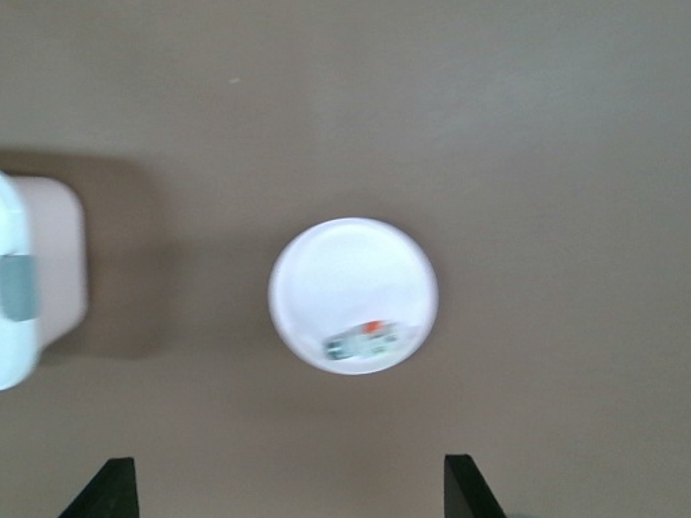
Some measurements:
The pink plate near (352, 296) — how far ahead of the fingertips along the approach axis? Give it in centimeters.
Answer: Still 44.1 centimeters.
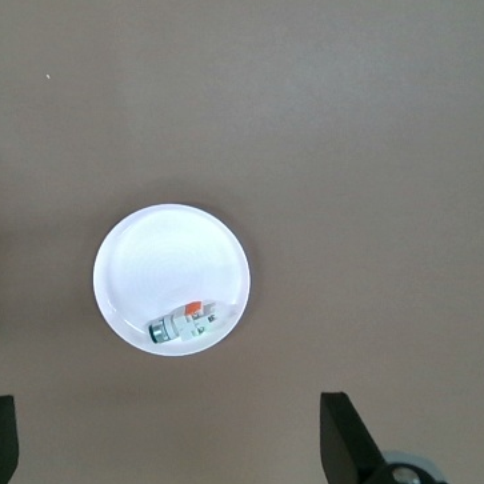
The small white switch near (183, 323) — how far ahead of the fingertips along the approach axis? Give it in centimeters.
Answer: Still 42.2 centimeters.
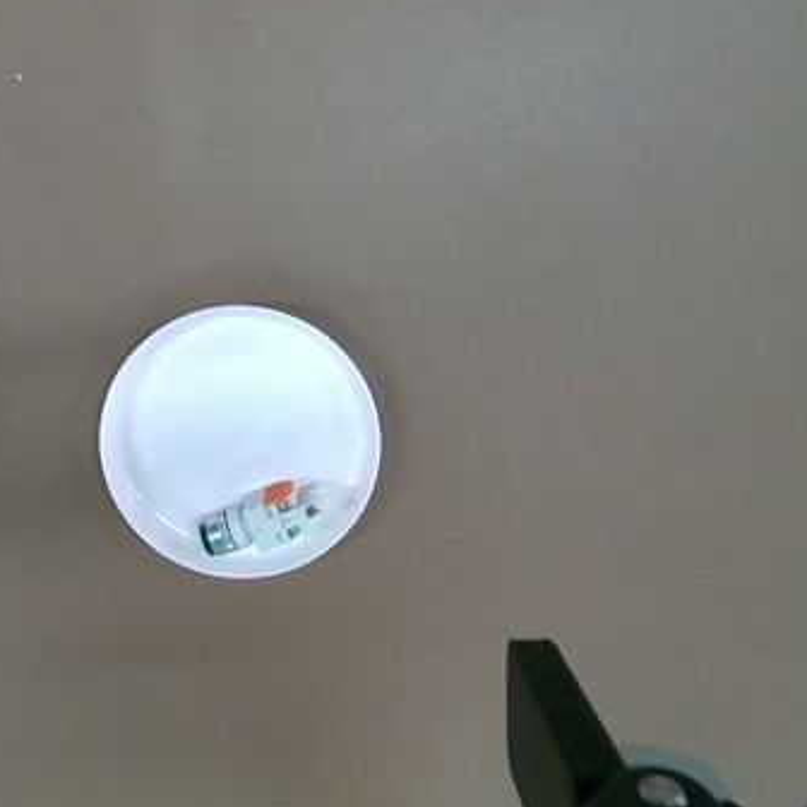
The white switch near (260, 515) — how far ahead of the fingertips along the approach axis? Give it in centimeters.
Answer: Still 42.5 centimeters.
